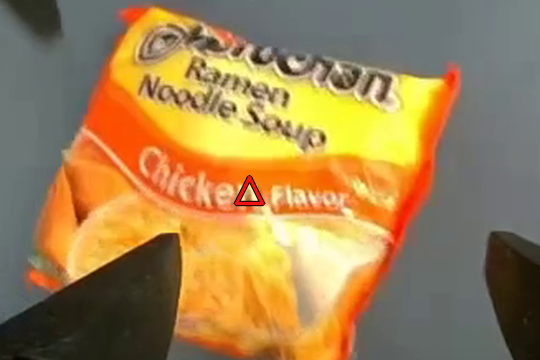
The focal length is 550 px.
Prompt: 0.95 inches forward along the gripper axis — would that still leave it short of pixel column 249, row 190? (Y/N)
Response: Y

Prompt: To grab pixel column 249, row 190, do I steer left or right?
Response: left

